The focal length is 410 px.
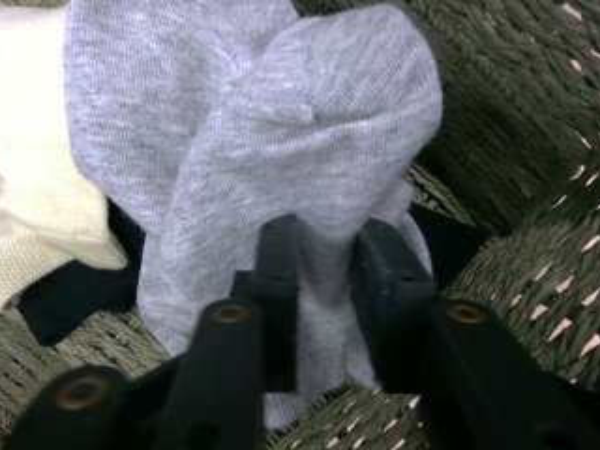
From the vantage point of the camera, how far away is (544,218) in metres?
0.146

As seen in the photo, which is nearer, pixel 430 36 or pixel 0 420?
pixel 430 36

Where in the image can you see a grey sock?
(267, 160)

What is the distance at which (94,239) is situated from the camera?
0.133 m

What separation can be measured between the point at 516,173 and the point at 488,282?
0.047 m

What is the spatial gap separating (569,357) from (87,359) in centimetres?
18.1

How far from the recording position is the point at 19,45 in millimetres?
130

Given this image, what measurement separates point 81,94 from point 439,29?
5.00 inches

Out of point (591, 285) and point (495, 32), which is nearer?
point (591, 285)

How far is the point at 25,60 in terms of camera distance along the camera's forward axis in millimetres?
129

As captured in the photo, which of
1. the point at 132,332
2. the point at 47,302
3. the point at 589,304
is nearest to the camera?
the point at 589,304

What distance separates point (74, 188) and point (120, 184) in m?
0.046

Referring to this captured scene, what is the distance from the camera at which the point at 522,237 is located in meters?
0.150

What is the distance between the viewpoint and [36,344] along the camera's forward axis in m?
0.178

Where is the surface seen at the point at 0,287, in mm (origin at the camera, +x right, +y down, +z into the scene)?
(-107, 22, 141)

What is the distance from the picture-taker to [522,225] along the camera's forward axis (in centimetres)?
15.7

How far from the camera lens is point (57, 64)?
0.125 meters

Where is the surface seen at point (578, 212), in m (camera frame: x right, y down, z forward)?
(0.089, -0.004, 0.132)
